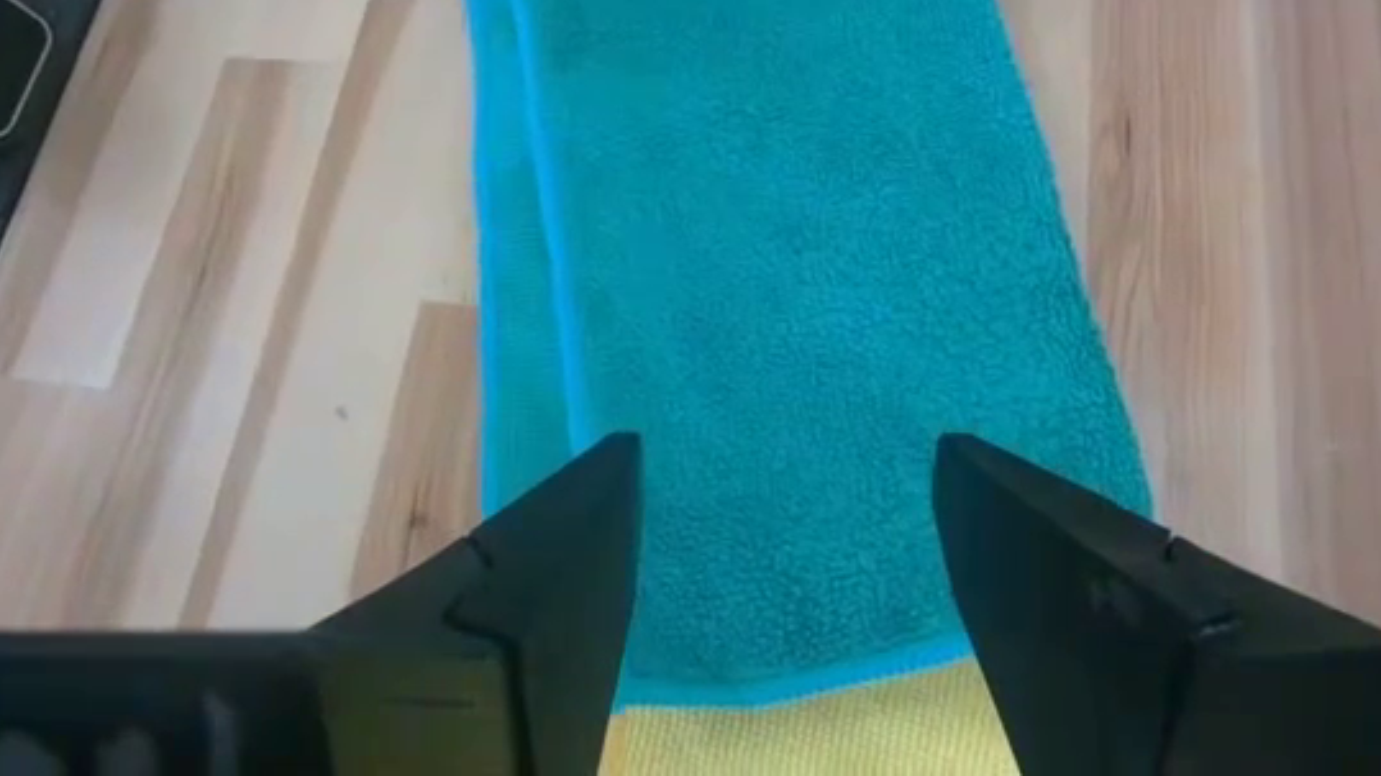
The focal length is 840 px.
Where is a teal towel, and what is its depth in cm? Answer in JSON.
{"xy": [785, 293], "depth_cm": 21.5}
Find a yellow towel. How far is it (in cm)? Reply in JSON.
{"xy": [908, 726], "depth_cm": 18.5}
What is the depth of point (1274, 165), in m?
0.216
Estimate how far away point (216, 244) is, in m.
0.244
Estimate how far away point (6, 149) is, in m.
0.253
